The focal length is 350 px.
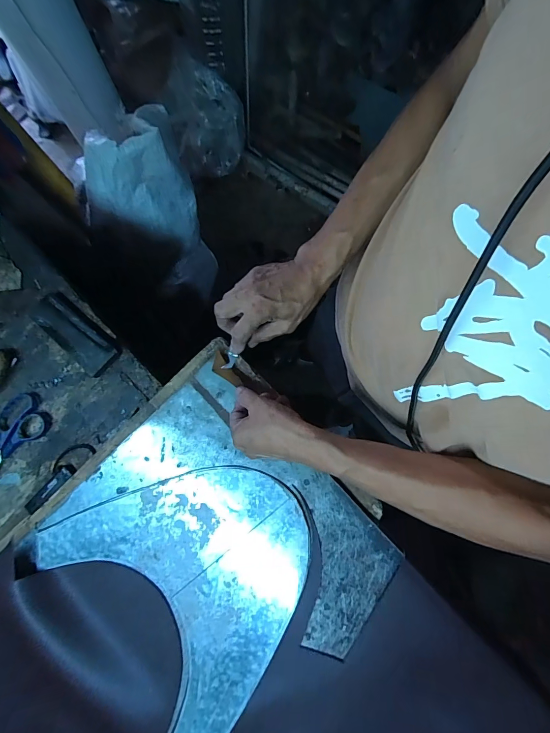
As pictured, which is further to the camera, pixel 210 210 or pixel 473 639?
pixel 210 210

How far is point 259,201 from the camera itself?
4.744 ft

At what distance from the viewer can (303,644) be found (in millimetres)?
428

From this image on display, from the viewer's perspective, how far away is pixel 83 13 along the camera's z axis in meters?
1.303

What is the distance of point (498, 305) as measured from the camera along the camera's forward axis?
0.217 m

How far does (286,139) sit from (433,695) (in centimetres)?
165.8

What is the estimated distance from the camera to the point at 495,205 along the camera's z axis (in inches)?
7.60

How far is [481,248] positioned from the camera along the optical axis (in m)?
0.208

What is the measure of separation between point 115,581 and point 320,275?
1.546 feet

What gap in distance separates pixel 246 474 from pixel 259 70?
4.857 feet

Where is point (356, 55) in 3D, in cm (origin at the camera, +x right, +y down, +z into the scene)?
(27.2, -104.0, 118.3)

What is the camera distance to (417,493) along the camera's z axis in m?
0.311

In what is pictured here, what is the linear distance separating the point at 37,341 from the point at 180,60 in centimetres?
124.1

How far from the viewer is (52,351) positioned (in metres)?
0.536

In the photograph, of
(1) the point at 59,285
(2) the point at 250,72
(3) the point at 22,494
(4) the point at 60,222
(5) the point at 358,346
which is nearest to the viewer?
(5) the point at 358,346

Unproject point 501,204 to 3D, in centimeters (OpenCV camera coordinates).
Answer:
(12.1, -8.7, 19.0)

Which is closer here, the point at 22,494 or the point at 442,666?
the point at 442,666

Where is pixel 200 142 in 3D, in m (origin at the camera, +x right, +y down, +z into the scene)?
(-0.268, -0.805, 1.272)

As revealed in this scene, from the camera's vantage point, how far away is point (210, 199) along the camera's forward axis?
4.740 ft

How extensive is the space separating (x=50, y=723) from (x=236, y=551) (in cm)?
28.1

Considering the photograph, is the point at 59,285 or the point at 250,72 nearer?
the point at 59,285

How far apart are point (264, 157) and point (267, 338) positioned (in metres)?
1.314

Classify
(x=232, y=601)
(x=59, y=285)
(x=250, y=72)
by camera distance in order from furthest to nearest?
(x=250, y=72) > (x=59, y=285) > (x=232, y=601)
